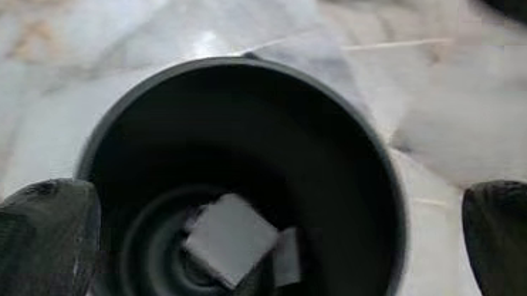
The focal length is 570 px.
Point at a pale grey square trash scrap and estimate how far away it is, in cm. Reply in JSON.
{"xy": [232, 239], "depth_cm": 75.2}
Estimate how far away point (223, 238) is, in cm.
75.1
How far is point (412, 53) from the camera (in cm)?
95.6
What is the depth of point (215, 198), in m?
0.780
